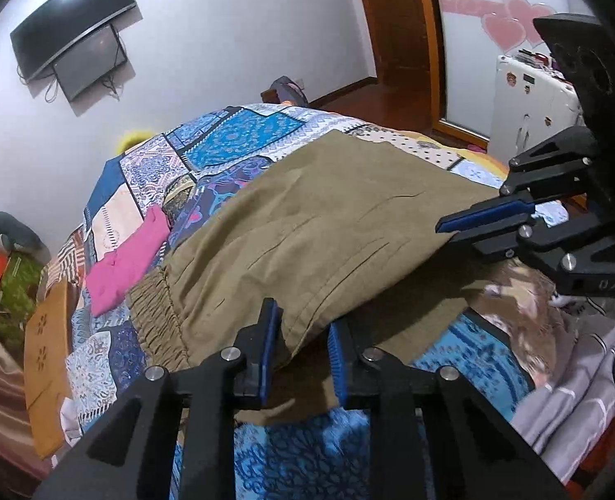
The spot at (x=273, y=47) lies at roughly 52.1 inches from the camera.
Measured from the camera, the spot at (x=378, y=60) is 69.2 inches away.
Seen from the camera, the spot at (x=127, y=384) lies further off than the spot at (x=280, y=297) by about 4.8 inches.
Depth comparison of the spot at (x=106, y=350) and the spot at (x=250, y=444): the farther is the spot at (x=106, y=350).
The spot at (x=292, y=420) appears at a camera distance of 4.8 inches.
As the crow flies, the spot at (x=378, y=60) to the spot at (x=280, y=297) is 97.6 inches.
